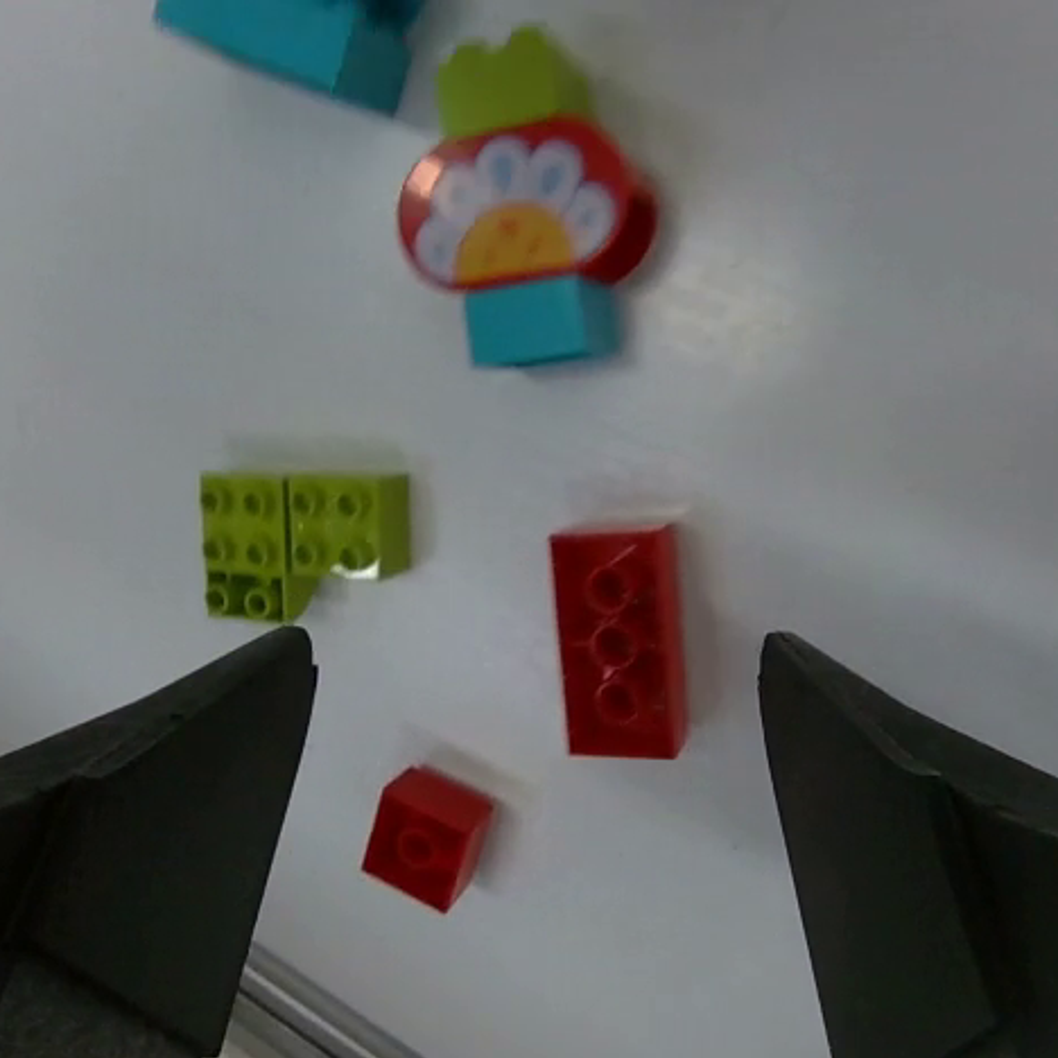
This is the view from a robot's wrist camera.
Query: how long is the thing, the lime green brick at (514, 84)
Result: roughly 0.037 m
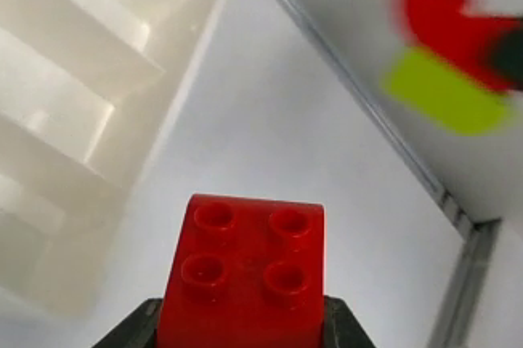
Query: how long is the thing, the lime green lego at (422, 82)
Result: roughly 0.045 m
